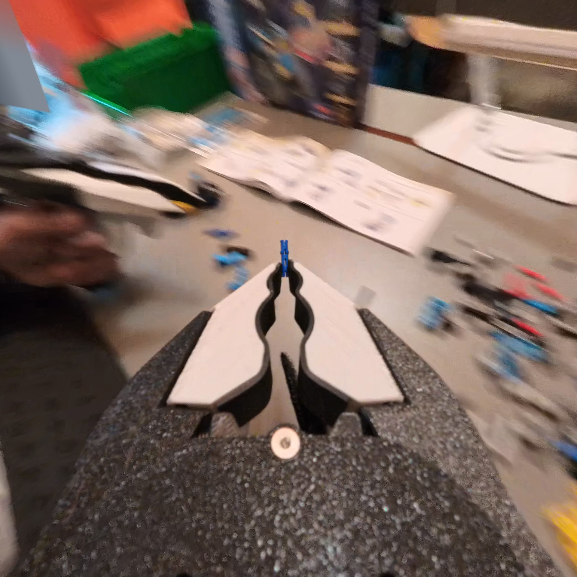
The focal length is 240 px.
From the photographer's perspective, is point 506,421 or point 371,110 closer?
point 506,421

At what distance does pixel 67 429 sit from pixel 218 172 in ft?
1.233

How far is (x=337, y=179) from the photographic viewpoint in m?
0.339

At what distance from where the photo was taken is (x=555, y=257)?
24.9cm

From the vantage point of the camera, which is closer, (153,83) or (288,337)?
(288,337)

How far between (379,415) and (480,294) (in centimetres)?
23.7

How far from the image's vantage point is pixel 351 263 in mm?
275

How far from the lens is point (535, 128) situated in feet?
1.207

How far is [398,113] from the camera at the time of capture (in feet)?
1.476

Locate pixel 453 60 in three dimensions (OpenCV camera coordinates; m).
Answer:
(1.181, -1.629, 1.732)

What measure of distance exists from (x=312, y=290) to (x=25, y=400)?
27.1cm

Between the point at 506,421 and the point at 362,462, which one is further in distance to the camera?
the point at 506,421

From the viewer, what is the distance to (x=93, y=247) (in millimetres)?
219

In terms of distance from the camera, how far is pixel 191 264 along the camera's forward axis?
300 mm

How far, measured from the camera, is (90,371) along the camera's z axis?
21.6cm

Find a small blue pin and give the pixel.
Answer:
(283, 256)

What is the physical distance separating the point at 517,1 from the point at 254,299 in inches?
15.11

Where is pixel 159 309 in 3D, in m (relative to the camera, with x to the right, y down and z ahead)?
(-0.143, 0.023, 0.269)
